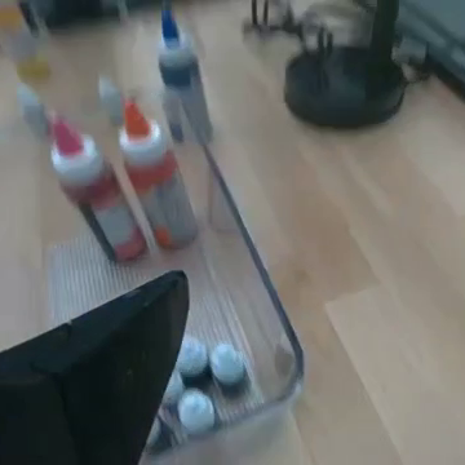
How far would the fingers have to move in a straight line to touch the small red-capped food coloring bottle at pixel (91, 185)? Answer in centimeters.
The small red-capped food coloring bottle at pixel (91, 185) is 21.7 cm away.

